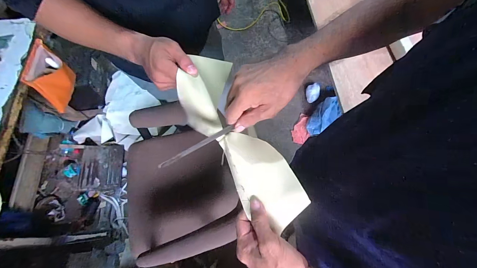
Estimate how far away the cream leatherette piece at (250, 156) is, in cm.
38.0
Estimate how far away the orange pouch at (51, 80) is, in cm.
91.3
